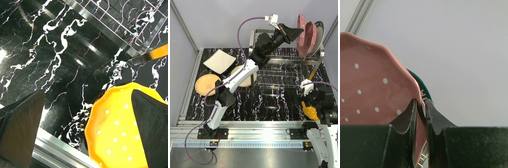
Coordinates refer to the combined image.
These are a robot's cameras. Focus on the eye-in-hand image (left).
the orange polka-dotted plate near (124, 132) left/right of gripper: right
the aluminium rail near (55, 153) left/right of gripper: left
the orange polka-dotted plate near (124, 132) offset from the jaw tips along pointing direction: 39 mm
